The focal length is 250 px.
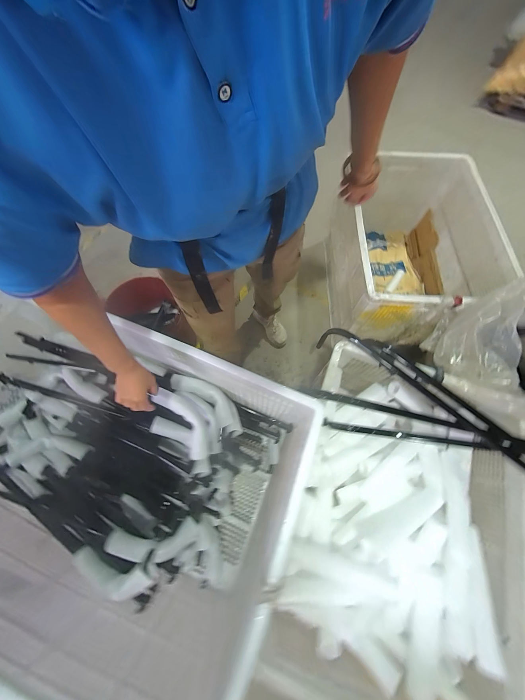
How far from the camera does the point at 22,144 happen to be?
170 mm

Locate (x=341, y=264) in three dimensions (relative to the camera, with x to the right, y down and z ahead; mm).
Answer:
(399, -435, 1252)

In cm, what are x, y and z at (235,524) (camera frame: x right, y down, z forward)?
(-10.7, 68.5, 96.7)

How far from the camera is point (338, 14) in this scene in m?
0.171

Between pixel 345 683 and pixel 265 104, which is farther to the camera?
pixel 345 683

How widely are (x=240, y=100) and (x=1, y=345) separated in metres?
1.041

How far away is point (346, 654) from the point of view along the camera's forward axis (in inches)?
23.07

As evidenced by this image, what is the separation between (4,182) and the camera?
0.601 feet

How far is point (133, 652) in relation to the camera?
0.564m

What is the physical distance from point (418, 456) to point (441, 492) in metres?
0.108

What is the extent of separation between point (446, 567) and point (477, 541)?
0.120 metres

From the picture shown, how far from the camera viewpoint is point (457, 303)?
0.859 m

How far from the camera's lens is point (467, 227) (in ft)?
3.737

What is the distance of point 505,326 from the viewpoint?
71.2 cm

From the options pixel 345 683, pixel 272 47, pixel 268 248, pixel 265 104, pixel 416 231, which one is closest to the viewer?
pixel 272 47

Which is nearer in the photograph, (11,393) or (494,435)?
(494,435)

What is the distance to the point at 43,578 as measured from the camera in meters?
0.675

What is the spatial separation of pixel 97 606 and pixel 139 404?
549 mm

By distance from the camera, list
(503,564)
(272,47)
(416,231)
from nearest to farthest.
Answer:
(272,47) < (503,564) < (416,231)

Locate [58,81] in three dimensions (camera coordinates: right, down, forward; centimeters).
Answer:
(-12.2, -16.0, 14.7)

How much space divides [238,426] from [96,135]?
2.657ft

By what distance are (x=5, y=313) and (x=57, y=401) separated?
1.078 ft

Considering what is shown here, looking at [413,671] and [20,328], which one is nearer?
[413,671]
